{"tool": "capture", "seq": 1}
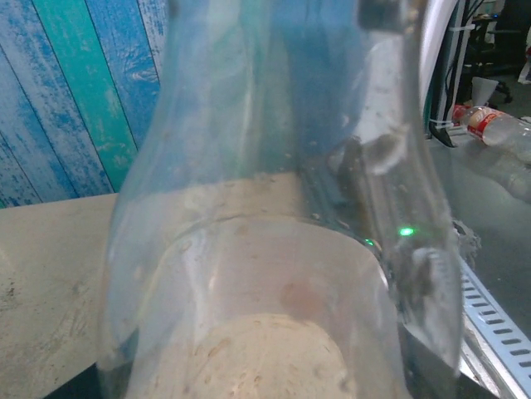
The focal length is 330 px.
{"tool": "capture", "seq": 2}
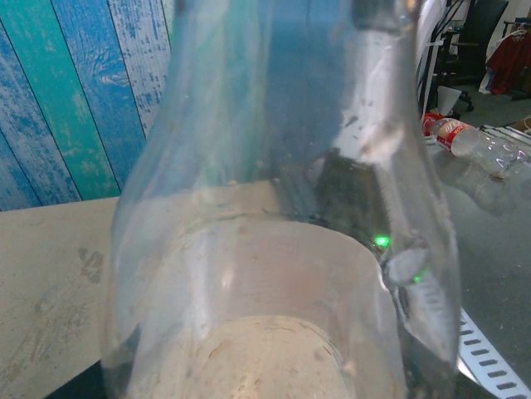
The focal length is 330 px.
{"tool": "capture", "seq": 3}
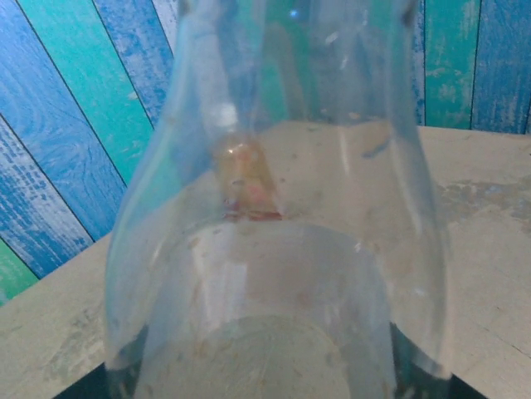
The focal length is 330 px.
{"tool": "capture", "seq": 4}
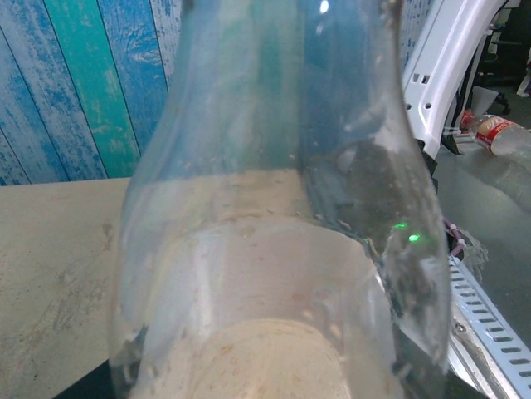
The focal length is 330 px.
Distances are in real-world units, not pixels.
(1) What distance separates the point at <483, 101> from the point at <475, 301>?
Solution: 119.8 inches
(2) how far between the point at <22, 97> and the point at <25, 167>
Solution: 5.8 inches
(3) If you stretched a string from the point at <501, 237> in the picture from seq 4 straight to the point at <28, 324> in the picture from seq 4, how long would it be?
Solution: 23.2 inches
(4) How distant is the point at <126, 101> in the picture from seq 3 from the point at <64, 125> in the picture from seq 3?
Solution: 4.1 inches
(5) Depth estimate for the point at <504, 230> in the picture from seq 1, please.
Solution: 17.3 inches
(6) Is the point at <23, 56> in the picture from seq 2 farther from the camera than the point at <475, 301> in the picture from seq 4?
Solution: yes
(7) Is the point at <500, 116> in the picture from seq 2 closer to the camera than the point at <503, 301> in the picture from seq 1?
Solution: no
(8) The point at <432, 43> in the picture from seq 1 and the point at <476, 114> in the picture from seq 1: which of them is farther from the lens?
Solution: the point at <476, 114> in the picture from seq 1
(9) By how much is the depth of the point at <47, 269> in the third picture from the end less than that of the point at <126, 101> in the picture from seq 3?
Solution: 3.7 inches
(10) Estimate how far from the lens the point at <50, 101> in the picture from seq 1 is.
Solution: 23.4 inches
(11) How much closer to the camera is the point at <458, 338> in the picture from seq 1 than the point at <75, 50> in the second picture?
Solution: 8.6 inches
